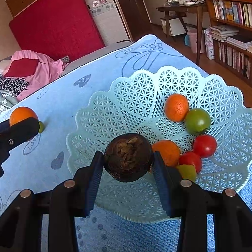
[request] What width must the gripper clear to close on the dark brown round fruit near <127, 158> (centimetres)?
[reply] 4.1
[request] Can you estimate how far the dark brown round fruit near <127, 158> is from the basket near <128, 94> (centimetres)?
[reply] 14.8
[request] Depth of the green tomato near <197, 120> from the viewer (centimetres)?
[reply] 17.0
